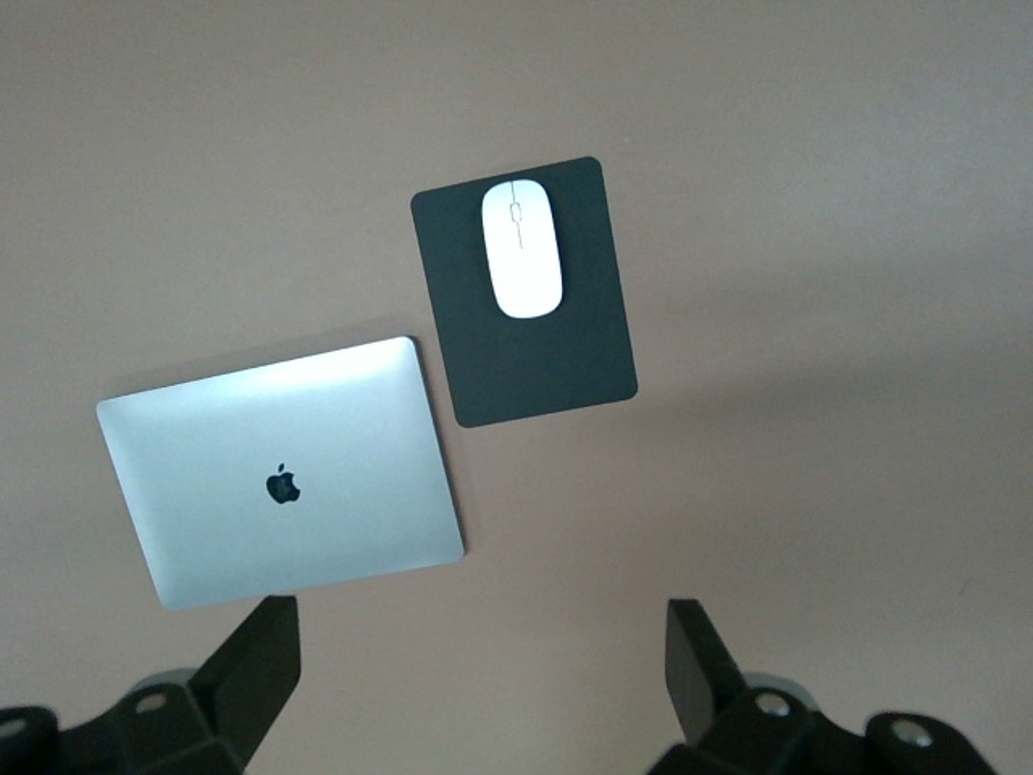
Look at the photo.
Compare the true physical dimensions of the mouse near (518, 225) and the silver laptop near (281, 477). Which is smaller?
the mouse
is the silver laptop near (281, 477) left or right of the mouse near (518, 225) in this picture?
left
Image-space vertical direction needed to move the mouse near (518, 225) onto the silver laptop near (281, 477): up or down?
down
